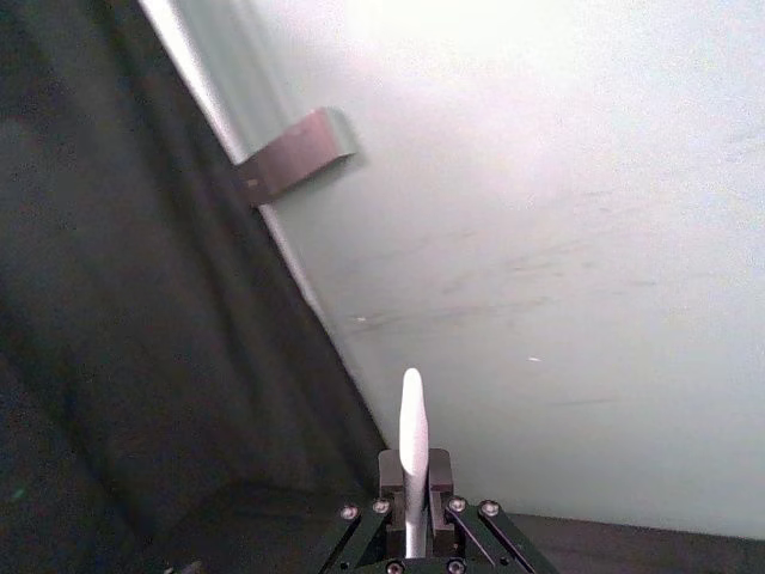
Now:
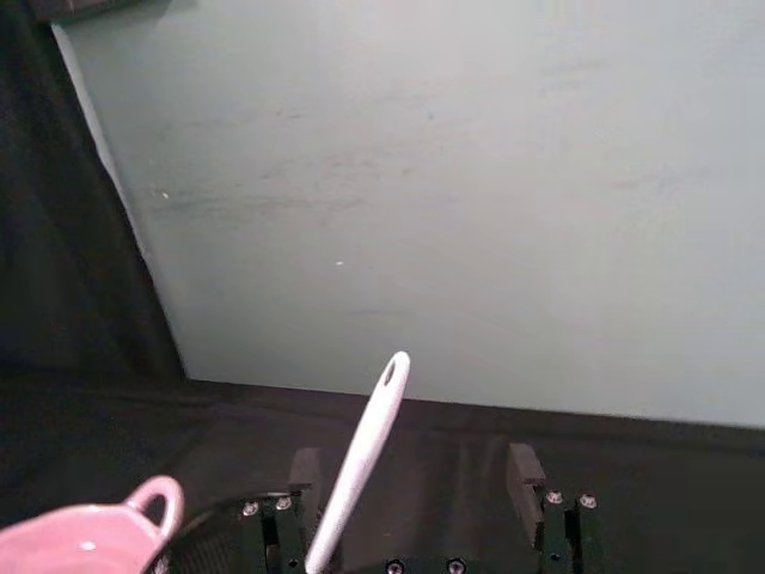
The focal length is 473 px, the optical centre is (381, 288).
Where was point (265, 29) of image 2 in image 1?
[428, 168]
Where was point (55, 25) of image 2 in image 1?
[262, 205]
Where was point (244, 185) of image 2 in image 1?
[429, 301]
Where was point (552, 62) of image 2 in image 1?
[736, 131]
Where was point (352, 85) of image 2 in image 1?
[517, 198]
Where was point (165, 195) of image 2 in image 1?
[362, 319]
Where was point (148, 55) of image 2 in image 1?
[334, 210]
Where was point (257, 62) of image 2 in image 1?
[425, 196]
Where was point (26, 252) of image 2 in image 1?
[265, 386]
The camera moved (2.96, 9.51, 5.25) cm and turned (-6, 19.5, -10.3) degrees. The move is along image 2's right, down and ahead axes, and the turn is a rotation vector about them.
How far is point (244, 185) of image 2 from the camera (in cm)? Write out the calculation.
In image 1: (429, 301)
Lens distortion: small
Corrected for the turn = (429, 301) rotated by (6, -19.5, 10.3) degrees = (268, 245)
Disparity in y = 245 - 185 = 60 px
Pixels from centre = 245 - 288 = -43 px
Depth = (focal length · move down - pixels from centre · move ahead) / disparity = (473 · 9.51 - (-43) · 5.25) / 60 = (4498.23 - (-225.75)) / 60 = 4723.98 / 60 = 78.7 cm
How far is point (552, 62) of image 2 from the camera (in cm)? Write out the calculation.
In image 1: (736, 131)
Lens distortion: small
Corrected for the turn = (736, 131) rotated by (6, -19.5, 10.3) degrees = (558, 151)
Disparity in y = 151 - 62 = 89 px
Pixels from centre = 151 - 288 = -137 px
Depth = (focal length · move down - pixels from centre · move ahead) / disparity = (473 · 9.51 - (-137) · 5.25) / 89 = (4498.23 - (-719.25)) / 89 = 5217.48 / 89 = 58.6 cm
